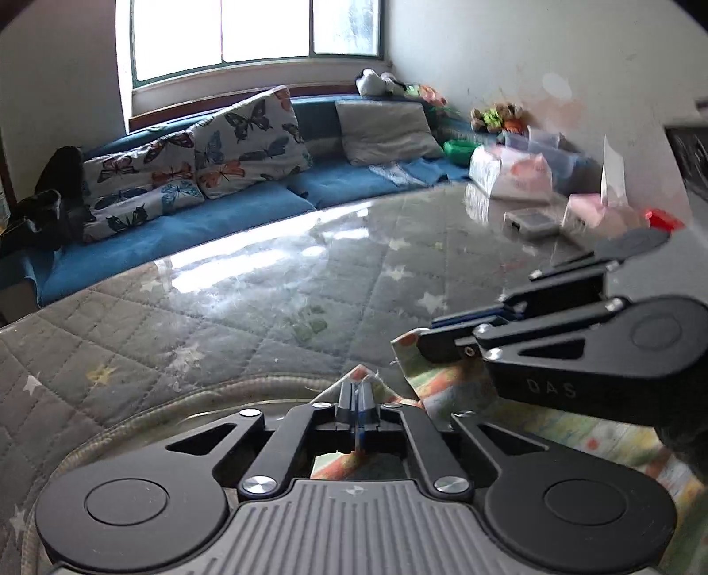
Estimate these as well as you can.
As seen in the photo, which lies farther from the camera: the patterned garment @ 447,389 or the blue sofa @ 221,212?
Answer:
The blue sofa
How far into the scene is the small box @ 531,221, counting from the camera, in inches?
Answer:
Approx. 13.5 in
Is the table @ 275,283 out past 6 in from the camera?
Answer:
Yes
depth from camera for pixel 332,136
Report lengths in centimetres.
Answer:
Approx. 168.6 cm
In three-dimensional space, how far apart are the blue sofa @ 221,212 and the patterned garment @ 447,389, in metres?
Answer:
Approx. 1.229 m
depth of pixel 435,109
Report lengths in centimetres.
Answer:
Approx. 185.1 cm
